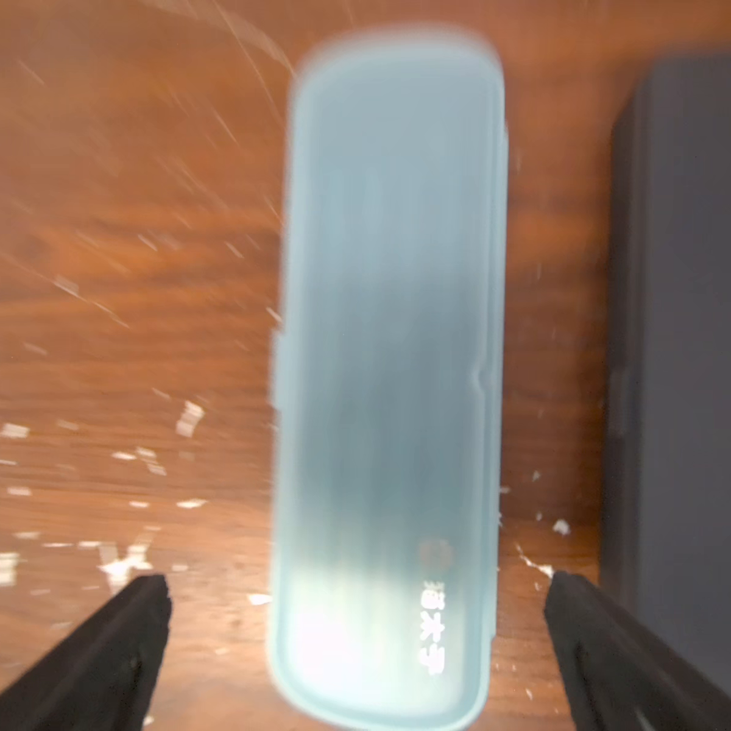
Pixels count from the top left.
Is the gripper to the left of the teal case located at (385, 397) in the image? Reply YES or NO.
YES.
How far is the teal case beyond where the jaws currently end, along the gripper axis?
6 cm.
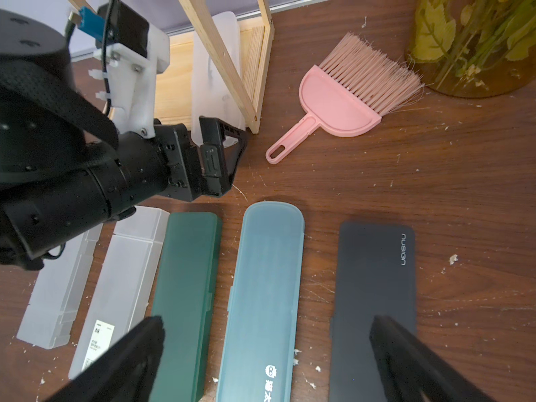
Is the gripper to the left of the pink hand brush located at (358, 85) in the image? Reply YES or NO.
YES.
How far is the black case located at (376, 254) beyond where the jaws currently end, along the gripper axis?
11 cm.
